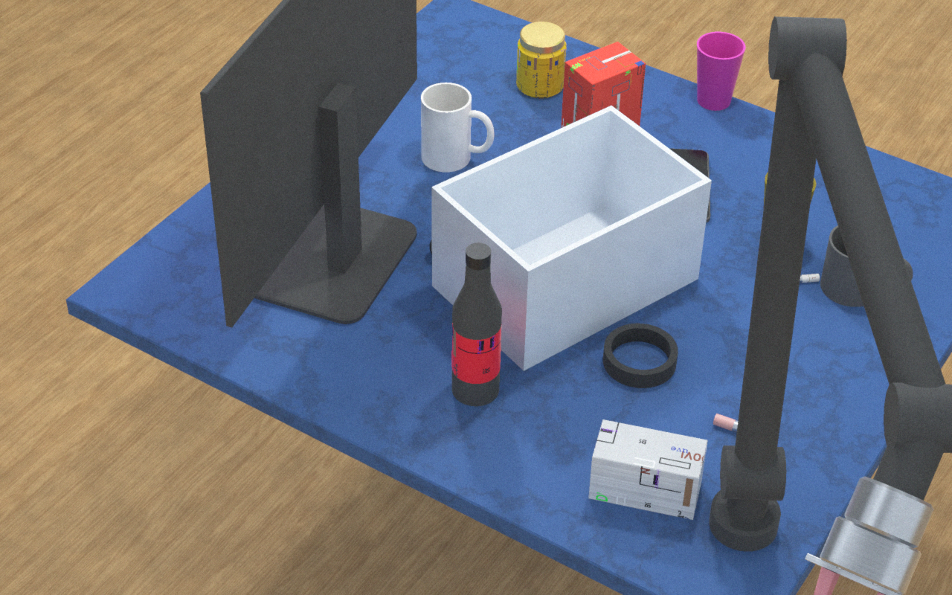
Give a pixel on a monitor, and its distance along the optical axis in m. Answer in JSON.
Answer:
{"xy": [307, 155], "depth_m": 2.188}

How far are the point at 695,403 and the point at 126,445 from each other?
116.6cm

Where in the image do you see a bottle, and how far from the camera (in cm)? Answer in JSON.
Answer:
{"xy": [477, 332], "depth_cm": 210.2}

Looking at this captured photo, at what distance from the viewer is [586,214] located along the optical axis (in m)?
2.46

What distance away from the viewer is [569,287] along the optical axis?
2.19 meters

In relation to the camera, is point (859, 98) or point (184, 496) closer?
point (184, 496)

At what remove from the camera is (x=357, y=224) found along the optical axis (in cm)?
234.6

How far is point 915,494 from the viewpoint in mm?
1530

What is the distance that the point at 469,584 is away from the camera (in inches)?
108.66

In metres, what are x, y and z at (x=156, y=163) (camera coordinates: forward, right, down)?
(3.536, -0.645, -0.271)

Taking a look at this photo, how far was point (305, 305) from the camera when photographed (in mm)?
2305

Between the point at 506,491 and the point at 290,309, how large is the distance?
42.1 cm

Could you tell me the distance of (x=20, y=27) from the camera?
3.89 meters

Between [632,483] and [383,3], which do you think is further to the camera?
[383,3]

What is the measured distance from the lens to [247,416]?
302.2cm

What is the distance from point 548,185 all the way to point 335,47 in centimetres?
37.2

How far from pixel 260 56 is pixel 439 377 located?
1.600 ft

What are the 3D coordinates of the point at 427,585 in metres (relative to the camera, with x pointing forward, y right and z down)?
(2.757, -0.077, 0.454)

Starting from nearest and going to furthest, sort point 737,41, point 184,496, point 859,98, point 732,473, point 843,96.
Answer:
point 843,96 → point 732,473 → point 737,41 → point 184,496 → point 859,98
